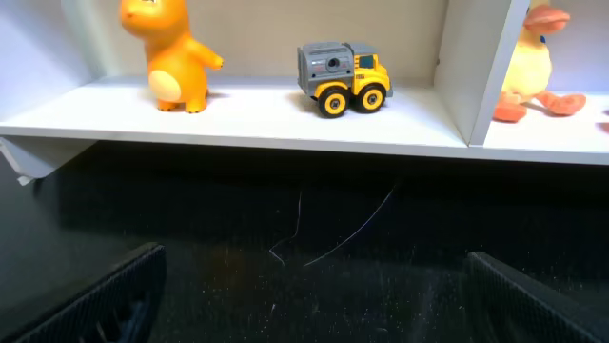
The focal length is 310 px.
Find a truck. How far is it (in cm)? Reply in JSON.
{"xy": [343, 78], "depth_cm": 31.8}
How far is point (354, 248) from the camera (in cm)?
30.0
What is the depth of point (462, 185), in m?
0.38
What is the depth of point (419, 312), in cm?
24.1
